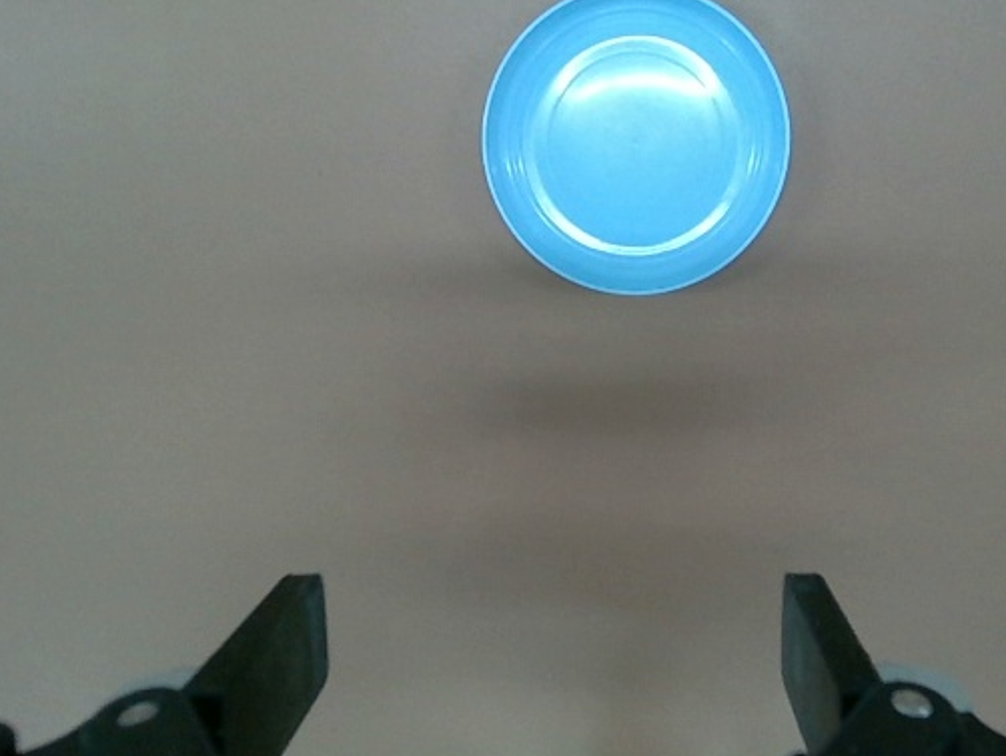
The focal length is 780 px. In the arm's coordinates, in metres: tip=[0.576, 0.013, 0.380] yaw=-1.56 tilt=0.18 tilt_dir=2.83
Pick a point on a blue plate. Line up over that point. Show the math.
Blue plate: pixel (636, 119)
Spot straight below the gripper: (620, 249)
Offset right in the picture ≈ 0.011 m
Offset up in the picture ≈ 0.086 m
Picture right, in the arm's axes = (cos(yaw), sin(yaw)) = (cos(-1.56), sin(-1.56)) = (0.011, -1.000)
Picture up, in the arm's axes = (-sin(yaw), cos(yaw)) = (1.000, 0.011)
Move = offset right · picture right + offset up · picture up = 0.011 · (0.011, -1.000) + 0.086 · (1.000, 0.011) = (0.086, -0.010) m
Target = tip + move = (0.576, 0.013) + (0.086, -0.010) = (0.662, 0.003) m
Length of the move = √(0.086² + (-0.010)²) = 0.087 m
Lined up to begin with (within 0.02 m)? 0.087 ≥ 0.02, so no
